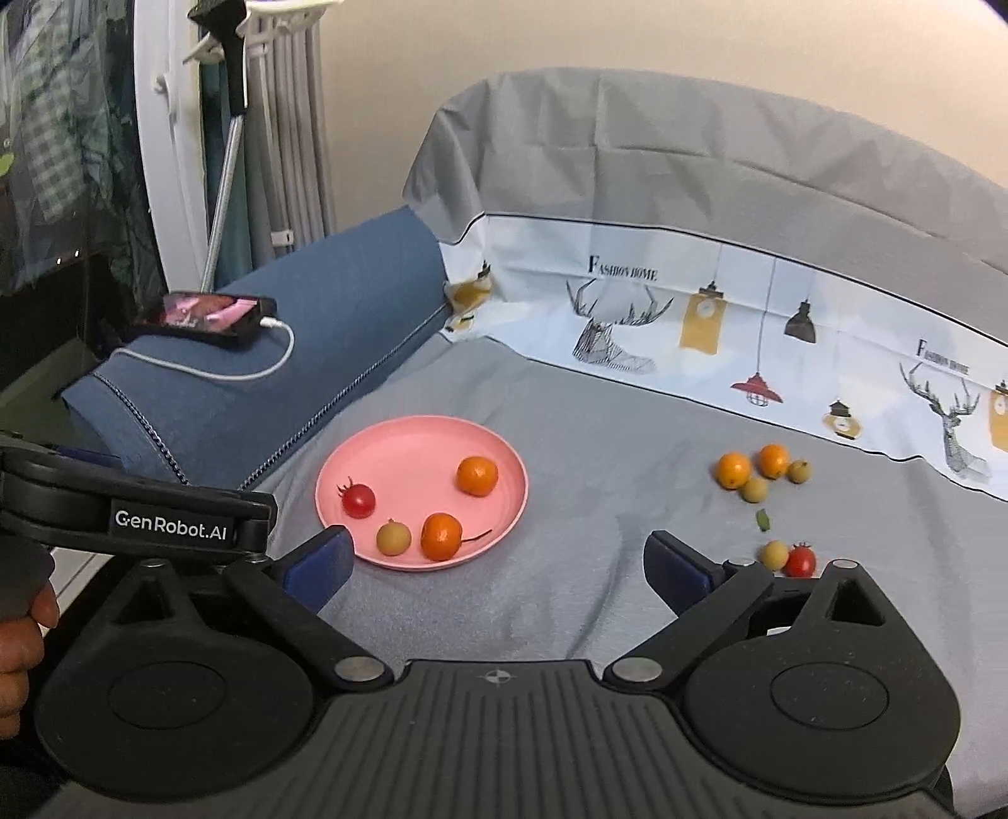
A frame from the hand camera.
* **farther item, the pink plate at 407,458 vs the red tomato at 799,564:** pink plate
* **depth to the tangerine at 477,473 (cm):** 43.4
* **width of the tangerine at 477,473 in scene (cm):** 3.9
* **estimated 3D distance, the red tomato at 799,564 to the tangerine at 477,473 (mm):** 314
